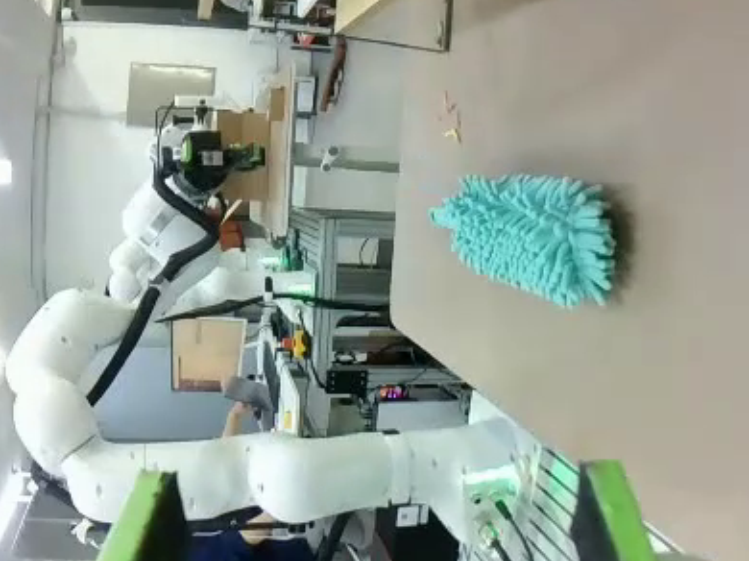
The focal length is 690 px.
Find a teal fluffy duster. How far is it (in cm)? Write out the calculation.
Pixel: (529, 231)
Endpoints: (522, 175), (522, 289)
Span in the image = 289 − 175 = 114 px
True span ≈ 11.1 cm
Depth = focal length × true span ÷ span in the image = 690 × 11.1 ÷ 114 = 67.2 cm
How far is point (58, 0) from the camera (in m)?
5.311
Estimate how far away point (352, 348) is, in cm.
287.4
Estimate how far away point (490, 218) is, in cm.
69.8
